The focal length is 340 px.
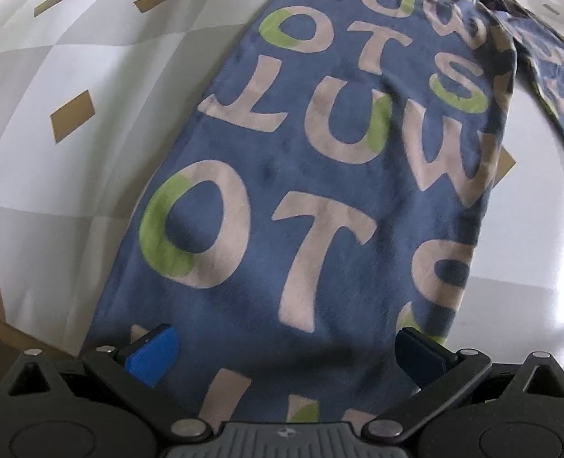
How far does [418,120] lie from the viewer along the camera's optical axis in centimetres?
20.6

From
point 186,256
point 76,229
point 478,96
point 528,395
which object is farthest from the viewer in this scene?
point 478,96

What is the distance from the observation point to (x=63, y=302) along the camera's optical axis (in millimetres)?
172

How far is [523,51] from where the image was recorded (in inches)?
9.23

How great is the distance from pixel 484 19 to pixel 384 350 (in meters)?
0.358

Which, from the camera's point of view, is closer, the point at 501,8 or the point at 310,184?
the point at 310,184

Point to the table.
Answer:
(36, 86)

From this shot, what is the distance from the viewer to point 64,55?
26.1 centimetres

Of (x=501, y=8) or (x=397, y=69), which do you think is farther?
(x=501, y=8)

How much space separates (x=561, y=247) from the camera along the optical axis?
0.584ft

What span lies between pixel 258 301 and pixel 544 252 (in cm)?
19.3

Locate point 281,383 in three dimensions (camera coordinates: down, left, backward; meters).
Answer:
(0.073, 0.000, -0.146)

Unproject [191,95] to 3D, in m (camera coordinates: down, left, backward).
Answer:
(-0.095, 0.064, -0.218)

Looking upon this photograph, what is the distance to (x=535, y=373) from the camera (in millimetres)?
70

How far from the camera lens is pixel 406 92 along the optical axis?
0.710 feet

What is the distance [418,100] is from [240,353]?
8.03 inches

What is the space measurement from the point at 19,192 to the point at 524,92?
1.473 ft

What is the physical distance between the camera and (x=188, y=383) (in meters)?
0.145
